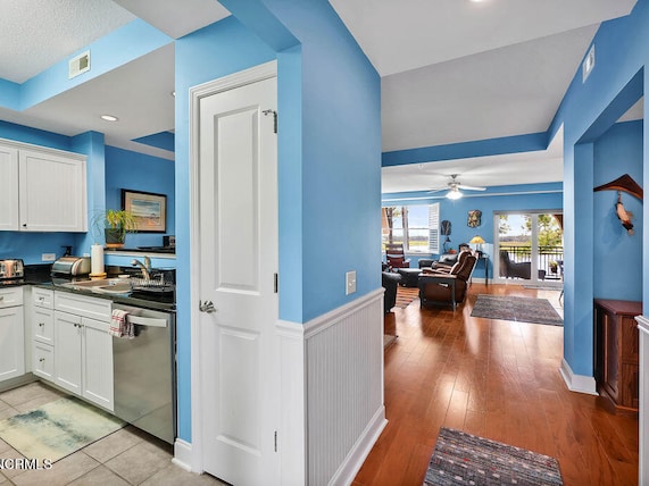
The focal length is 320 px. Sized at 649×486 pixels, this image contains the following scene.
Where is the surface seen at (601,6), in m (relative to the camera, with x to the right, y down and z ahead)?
(1.35, -1.16, 1.66)

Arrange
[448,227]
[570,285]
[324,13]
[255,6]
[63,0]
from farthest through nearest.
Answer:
[448,227] > [570,285] > [63,0] > [324,13] > [255,6]

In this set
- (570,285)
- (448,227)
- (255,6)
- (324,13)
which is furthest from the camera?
(448,227)

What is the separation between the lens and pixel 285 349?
4.77 ft

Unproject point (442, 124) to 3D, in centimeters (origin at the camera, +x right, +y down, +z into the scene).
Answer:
(138, -139, 388)

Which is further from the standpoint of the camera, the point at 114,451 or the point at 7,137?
the point at 7,137

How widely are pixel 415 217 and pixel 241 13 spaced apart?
9.83 meters

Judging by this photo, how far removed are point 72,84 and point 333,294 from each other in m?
2.60

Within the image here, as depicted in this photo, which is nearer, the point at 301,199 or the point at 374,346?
the point at 301,199

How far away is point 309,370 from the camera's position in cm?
145

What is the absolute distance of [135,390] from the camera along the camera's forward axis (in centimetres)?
203

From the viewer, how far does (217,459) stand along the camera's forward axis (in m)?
1.72

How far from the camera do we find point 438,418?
2.40 meters

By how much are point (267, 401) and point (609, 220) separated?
323cm

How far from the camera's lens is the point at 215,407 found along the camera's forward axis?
1.72 meters

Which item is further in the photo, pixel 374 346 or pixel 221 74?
pixel 374 346

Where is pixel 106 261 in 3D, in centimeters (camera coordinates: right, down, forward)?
(-225, 19, 322)

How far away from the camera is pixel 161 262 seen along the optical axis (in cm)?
253

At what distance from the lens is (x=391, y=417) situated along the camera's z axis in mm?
2412

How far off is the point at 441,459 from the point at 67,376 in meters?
2.78

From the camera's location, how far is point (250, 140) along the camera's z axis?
1599 millimetres

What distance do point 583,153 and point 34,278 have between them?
508 centimetres

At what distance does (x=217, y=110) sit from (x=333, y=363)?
1459 millimetres
